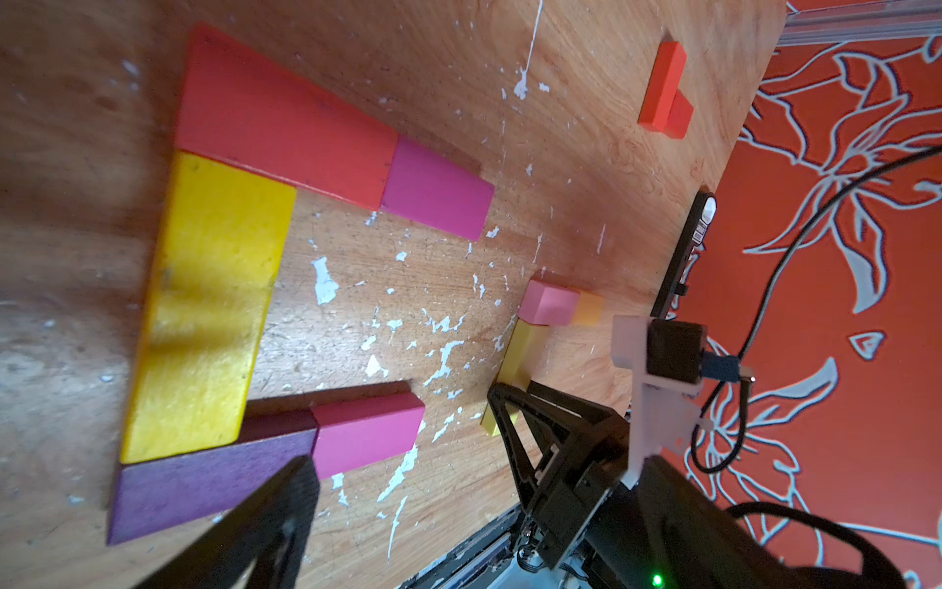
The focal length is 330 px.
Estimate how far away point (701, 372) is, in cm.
19.0
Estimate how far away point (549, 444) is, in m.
0.259
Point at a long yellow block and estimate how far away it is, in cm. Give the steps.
Location: (227, 213)
Edge pixels: (179, 453), (236, 168)
Apparent size = sqrt((236 - 179)^2 + (453 - 168)^2) = 291 px
Real size: about 8.8 cm
Depth = focal length * real size / apparent size = 330 * 8.8 / 291 = 10.0 cm
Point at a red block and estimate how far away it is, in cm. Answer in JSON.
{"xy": [256, 119], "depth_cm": 9.4}
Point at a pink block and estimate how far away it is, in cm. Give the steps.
Location: (368, 430)
Edge pixels: (362, 399), (374, 462)
Apparent size = sqrt((374 - 362)^2 + (462 - 399)^2) = 64 px
Real size: about 3.2 cm
Depth = focal length * real size / apparent size = 330 * 3.2 / 64 = 16.5 cm
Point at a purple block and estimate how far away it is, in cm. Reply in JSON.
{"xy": [433, 193], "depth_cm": 14.3}
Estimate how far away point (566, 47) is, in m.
0.194
